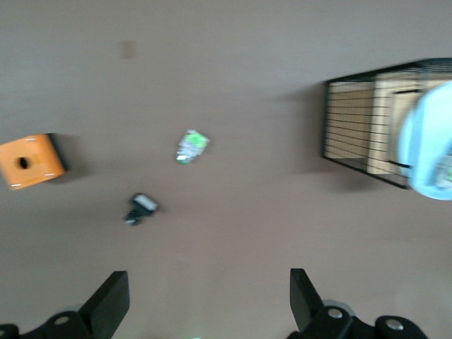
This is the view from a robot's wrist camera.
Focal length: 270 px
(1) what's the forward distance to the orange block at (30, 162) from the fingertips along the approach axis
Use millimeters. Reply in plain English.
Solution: The axial distance from the jaws to the orange block at (30, 162) is 295 millimeters.
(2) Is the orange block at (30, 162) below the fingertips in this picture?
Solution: Nope.
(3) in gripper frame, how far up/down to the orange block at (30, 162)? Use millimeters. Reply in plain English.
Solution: The gripper's vertical error to the orange block at (30, 162), expressed in its own frame, is 54 millimeters up.
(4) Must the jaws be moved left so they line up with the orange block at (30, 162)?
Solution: yep
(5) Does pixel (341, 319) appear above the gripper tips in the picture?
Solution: Nope.
